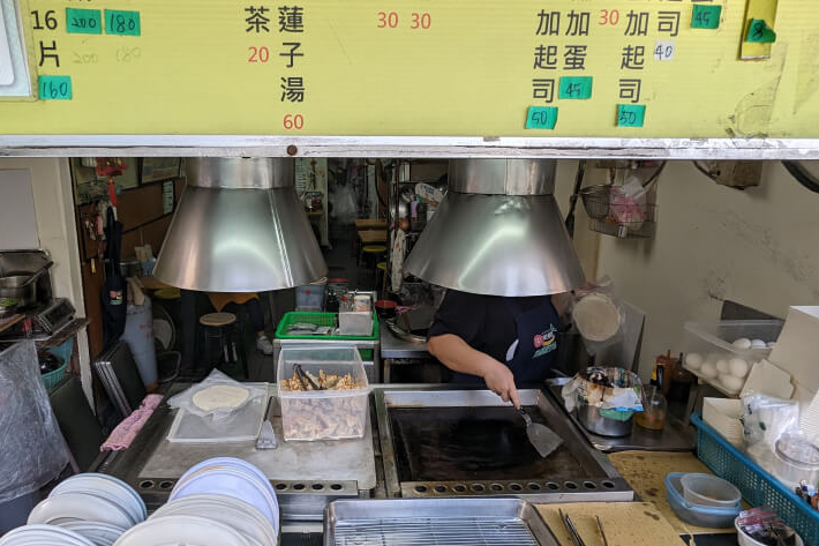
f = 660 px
1. how much farther is the flat top griddle seen at <475, 444> compared to the surface at <558, 103>
a) 1.1 feet
b) 1.7 feet
b
2. How much distance separates the camera from the food storage bin seen at <726, 351>?
a) 2.1 feet
b) 4.5 feet
c) 9.6 feet
b
3. Does the surface at <479, 399> sit beyond the 12 feet mark from the camera?
a) Yes
b) No
b
4. Give me the depth of the surface at <426, 514>.
a) 2.0 feet
b) 3.7 feet
c) 1.0 feet
d) 0.6 feet
b
5. How far is the surface at <12, 367> from me, looking through this camera?
a) 11.1 feet
b) 3.6 feet
c) 6.3 feet
c
